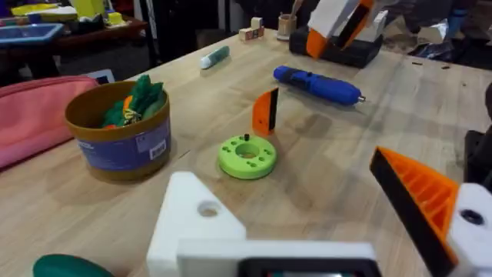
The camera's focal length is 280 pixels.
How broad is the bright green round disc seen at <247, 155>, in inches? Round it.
3 inches
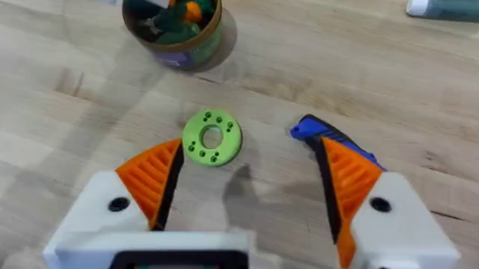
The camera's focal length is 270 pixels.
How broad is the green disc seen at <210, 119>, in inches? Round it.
4 inches
